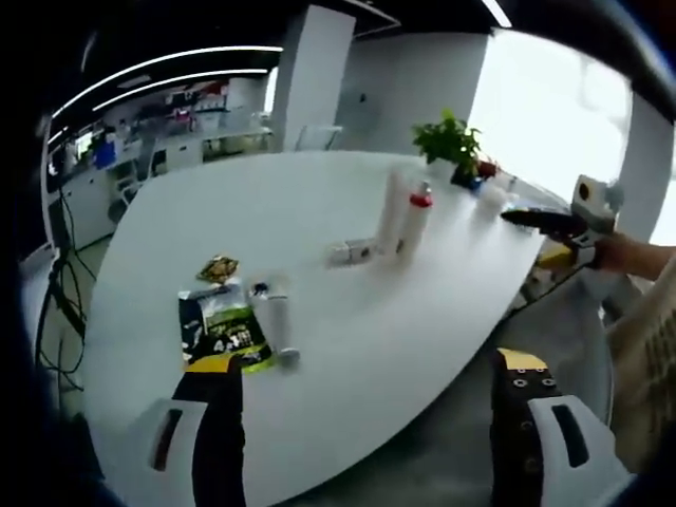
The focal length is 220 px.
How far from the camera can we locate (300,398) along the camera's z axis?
0.201 meters

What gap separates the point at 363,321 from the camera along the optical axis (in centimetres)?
30.2

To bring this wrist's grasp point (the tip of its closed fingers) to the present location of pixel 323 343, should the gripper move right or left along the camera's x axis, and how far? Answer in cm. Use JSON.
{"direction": "left", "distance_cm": 4.2}

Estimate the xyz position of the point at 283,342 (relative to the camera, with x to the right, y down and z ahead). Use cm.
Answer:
(-8.4, 9.1, 22.5)

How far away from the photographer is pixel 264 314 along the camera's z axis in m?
0.278

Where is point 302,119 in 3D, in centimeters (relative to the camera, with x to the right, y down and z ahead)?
(-71.1, -174.7, 234.0)

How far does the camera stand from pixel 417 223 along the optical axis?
1.230ft

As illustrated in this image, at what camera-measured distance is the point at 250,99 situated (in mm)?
4015

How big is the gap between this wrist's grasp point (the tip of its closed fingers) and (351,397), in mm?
134

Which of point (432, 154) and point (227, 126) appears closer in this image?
point (432, 154)

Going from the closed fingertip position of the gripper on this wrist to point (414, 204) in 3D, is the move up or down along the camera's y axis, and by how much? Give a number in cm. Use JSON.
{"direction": "up", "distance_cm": 14.3}

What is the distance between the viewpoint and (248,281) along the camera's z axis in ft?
1.049

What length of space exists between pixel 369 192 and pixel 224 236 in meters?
0.471

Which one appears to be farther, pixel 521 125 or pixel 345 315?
pixel 521 125

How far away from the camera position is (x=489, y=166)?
1.150 m

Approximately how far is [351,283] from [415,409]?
21.5 cm

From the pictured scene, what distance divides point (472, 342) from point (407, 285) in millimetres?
148

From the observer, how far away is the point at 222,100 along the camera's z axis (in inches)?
146.65

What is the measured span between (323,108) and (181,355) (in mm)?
3042

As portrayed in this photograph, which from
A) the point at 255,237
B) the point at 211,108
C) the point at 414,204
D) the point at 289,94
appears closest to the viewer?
the point at 414,204

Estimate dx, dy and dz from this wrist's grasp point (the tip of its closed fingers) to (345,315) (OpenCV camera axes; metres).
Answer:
(-0.016, 0.027, 0.182)

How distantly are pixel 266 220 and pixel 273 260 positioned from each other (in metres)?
0.149

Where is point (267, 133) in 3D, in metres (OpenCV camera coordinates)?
(-1.003, -1.378, 2.017)

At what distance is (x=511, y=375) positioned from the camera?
70 millimetres

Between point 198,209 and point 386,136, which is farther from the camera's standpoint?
point 386,136

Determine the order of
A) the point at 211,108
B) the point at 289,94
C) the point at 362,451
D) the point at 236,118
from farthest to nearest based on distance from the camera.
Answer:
1. the point at 211,108
2. the point at 236,118
3. the point at 289,94
4. the point at 362,451
